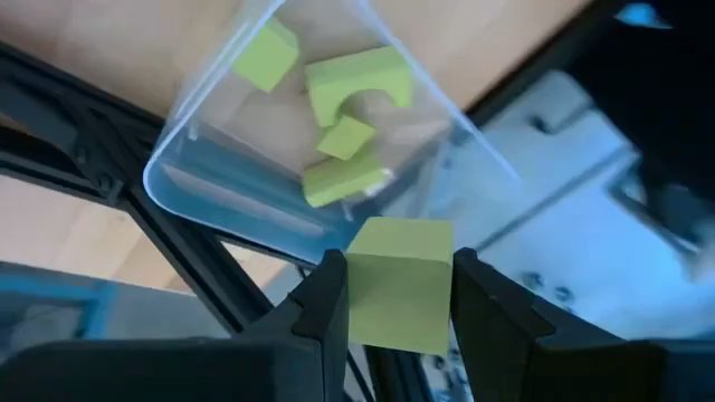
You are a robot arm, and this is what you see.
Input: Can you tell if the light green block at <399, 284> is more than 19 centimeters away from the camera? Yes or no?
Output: no
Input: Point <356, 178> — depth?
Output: Looks like 28.1 centimeters.
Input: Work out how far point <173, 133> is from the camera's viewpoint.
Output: Estimated at 15.4 centimeters.
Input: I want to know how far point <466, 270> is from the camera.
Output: Somewhere near 8.7 centimeters.
